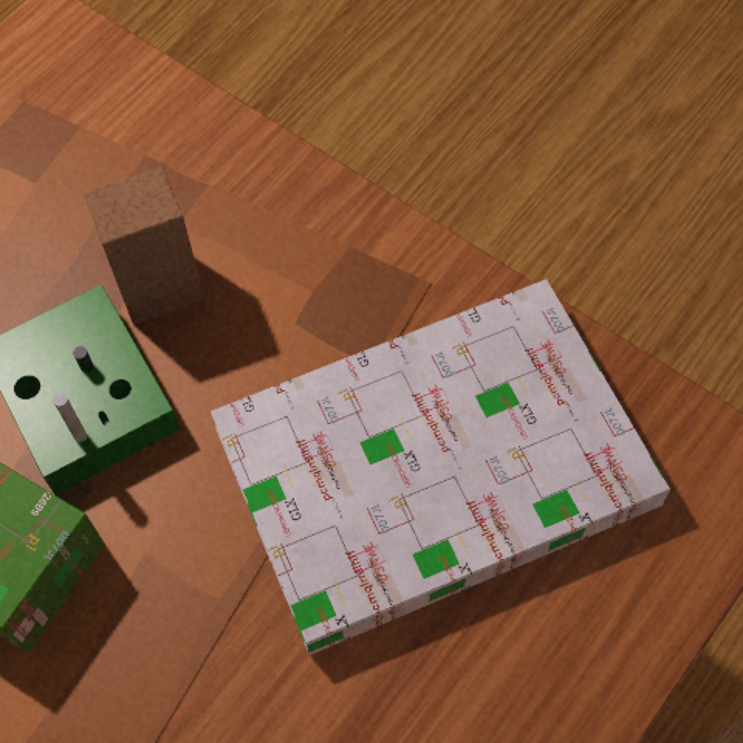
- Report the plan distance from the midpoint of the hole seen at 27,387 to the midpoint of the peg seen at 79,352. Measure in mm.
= 41
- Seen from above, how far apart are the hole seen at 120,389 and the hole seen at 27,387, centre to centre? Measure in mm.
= 63
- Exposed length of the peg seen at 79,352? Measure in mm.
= 21
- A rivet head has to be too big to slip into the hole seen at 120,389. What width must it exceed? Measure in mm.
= 15
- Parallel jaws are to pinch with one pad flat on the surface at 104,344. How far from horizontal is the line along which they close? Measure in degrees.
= 90
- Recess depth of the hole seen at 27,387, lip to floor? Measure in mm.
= 16
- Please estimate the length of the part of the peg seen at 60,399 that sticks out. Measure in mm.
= 55
